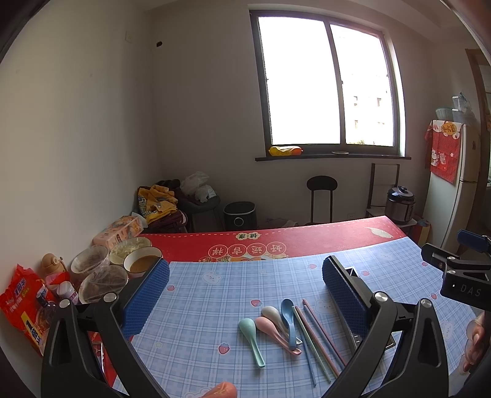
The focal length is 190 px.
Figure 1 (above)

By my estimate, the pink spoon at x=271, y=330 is 35.1 cm from the camera.
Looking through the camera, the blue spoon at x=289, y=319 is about 37.9 cm away.
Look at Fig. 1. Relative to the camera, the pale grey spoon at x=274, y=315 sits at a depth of 38.9 cm.
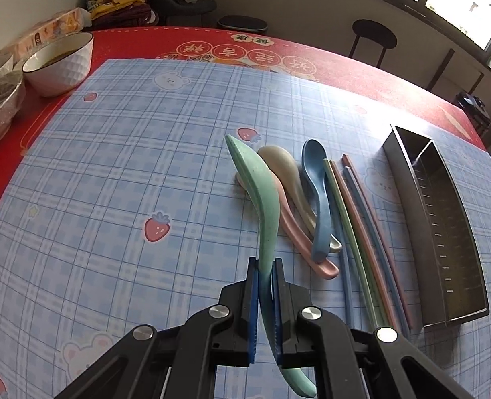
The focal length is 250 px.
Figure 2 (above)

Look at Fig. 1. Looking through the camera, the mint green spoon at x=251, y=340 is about 33.7 cm away.
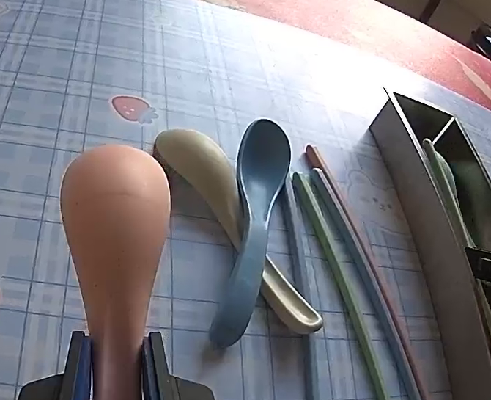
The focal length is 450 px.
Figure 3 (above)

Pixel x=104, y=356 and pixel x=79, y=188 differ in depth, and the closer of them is pixel x=104, y=356.
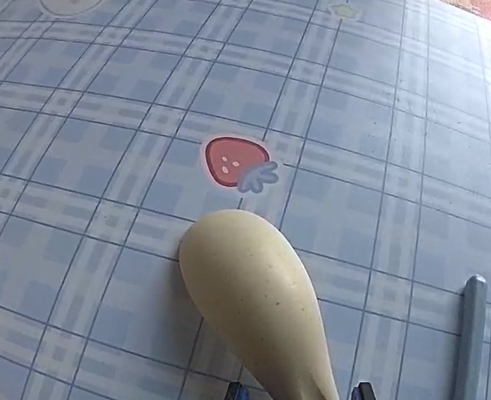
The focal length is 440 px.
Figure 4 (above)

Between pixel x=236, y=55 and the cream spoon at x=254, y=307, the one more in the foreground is the cream spoon at x=254, y=307.
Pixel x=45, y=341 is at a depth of 12.9 cm.
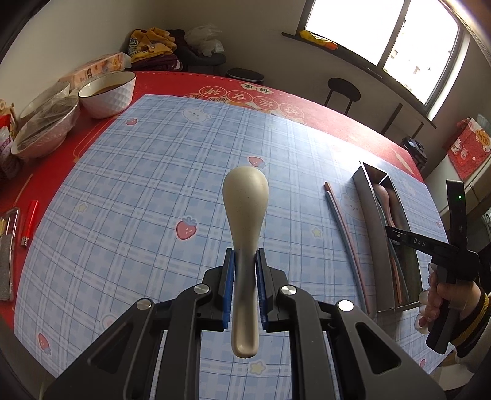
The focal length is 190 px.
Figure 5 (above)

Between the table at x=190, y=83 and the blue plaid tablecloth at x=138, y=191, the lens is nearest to the blue plaid tablecloth.
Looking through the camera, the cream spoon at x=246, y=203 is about 13.2 cm away.
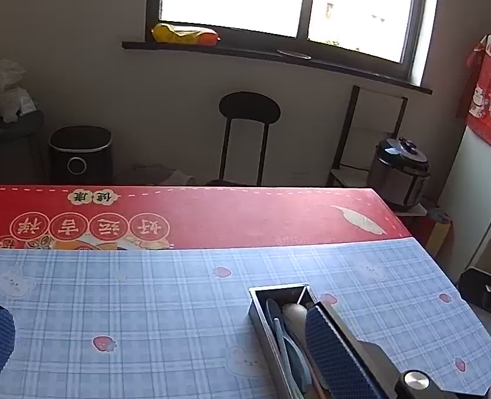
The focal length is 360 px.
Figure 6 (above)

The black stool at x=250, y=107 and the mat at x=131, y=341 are 112.3 cm apart.
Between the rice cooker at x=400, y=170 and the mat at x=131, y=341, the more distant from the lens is the rice cooker.
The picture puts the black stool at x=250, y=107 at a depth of 138.7 cm.
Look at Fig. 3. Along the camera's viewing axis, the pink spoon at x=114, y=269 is 12.2 cm out.
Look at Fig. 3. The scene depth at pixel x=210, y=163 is 25.2 cm.
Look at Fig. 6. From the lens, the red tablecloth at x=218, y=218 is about 69.2 cm away.
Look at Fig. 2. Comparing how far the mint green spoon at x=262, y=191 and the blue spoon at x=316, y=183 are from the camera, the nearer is the mint green spoon.
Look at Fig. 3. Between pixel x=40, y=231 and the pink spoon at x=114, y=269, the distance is 10.1 cm.
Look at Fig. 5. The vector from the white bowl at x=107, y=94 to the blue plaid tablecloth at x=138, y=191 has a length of 23.8 cm.
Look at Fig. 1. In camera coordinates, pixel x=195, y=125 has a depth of 131.5 cm.
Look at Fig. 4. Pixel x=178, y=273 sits 14.3 cm from the camera.
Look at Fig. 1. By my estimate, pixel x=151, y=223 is 91.8 cm from the camera.
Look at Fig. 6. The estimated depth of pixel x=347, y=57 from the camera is 163.5 cm.
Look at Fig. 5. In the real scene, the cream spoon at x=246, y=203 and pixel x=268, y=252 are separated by 10.7 cm, point to point.
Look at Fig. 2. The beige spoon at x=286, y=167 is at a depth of 25.5 cm.
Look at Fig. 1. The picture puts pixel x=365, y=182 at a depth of 141.6 cm.
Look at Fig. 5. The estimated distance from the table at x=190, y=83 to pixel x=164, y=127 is 24.7 cm.
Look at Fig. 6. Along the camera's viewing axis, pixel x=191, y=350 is 42.8 cm out.
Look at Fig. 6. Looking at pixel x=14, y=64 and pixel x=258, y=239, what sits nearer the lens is pixel x=258, y=239.
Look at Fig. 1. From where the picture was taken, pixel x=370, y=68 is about 114.2 cm away.
